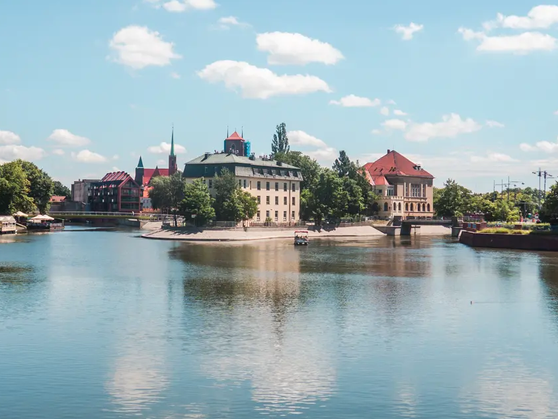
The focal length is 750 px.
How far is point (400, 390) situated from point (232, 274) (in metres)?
46.9

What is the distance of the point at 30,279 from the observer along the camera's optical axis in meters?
65.9

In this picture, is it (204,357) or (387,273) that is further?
(387,273)

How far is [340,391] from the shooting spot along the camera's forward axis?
27.8 metres

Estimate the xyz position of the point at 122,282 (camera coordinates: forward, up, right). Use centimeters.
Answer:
(6467, -622, -1340)

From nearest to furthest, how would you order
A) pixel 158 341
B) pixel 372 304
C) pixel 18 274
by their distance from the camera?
pixel 158 341 → pixel 372 304 → pixel 18 274

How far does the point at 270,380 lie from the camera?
2925cm

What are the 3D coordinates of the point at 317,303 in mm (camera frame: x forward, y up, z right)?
(52147, -6441, 2602)

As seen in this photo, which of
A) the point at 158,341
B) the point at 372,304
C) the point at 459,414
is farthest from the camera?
the point at 372,304

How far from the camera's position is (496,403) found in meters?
26.6

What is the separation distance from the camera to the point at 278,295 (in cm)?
5637

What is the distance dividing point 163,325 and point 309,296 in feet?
54.1

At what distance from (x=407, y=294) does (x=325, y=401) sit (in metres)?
33.0

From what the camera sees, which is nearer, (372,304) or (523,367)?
(523,367)

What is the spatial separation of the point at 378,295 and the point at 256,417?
3356 cm

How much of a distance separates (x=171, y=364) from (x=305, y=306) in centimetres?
1982

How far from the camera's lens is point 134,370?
30.7 meters

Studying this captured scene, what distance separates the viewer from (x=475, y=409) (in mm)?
25808

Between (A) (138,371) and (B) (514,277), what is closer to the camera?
(A) (138,371)

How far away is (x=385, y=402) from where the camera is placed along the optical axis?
86.6ft

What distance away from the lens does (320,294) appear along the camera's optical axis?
57.3 metres

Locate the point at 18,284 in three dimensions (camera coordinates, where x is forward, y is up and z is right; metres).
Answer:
(60.94, -6.08, -21.04)

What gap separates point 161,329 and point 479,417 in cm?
2006
